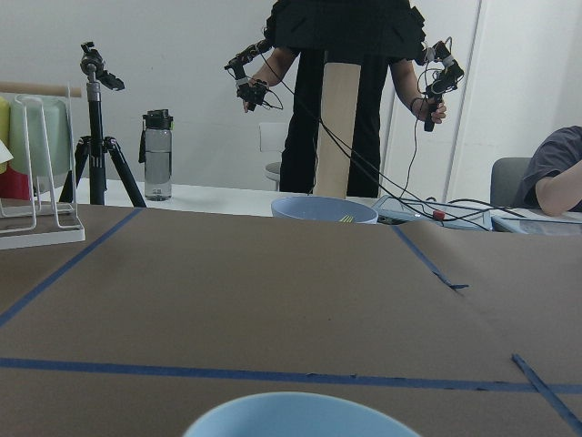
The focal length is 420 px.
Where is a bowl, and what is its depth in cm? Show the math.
Pixel: (322, 208)
Edges: (271, 204), (376, 213)
Size in the image = √((376 − 271)² + (213 − 204)²) = 105 px
Physical size ≈ 19.7 cm
Depth = focal length × physical size ÷ size in the image = 420 × 19.7 ÷ 105 = 78.8 cm
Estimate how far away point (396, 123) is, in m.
2.516
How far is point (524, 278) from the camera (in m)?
0.506
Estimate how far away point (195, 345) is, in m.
0.317
